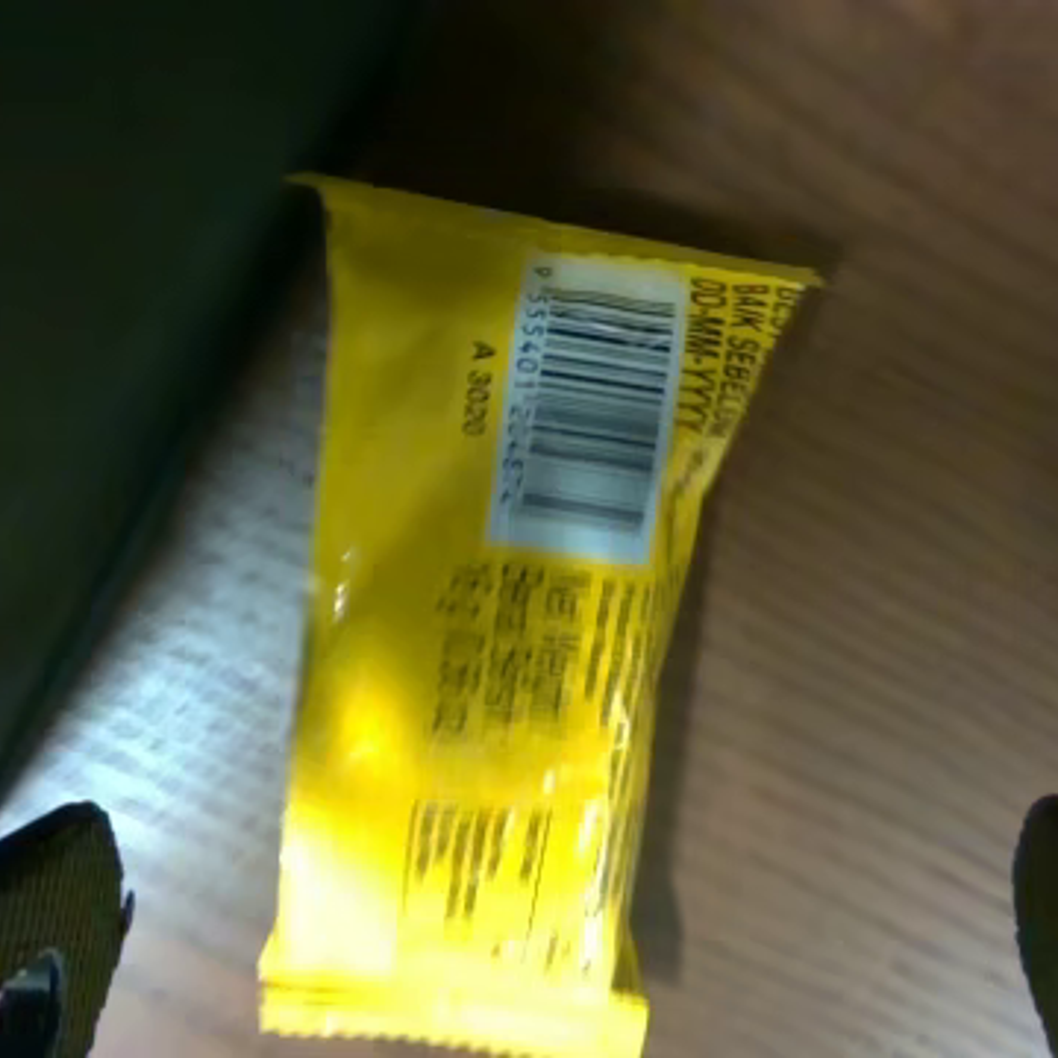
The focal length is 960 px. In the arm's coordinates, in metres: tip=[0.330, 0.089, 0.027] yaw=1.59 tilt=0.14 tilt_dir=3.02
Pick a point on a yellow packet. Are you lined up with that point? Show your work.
Yellow packet: at (551, 351)
Where the gripper would land: (549, 772)
Offset right in the image ≈ 0.000 m
Offset up in the image ≈ 0.049 m
Image right, in the arm's axes = (cos(yaw), sin(yaw)) = (cos(1.59), sin(1.59)) = (-0.019, 1.000)
Image up, in the arm's axes = (-sin(yaw), cos(yaw)) = (-1.000, -0.019)
Move = offset right · image right + offset up · image up = 0.000 · (-0.019, 1.000) + 0.049 · (-1.000, -0.019) = (-0.049, -0.001) m
Goal = tip + move = (0.330, 0.089) + (-0.049, -0.001) = (0.281, 0.088) m
Distance to move = √((-0.049)² + (-0.001)²) = 0.049 m
Lined up (within 0.02 m)? 0.049 ≥ 0.02, so no
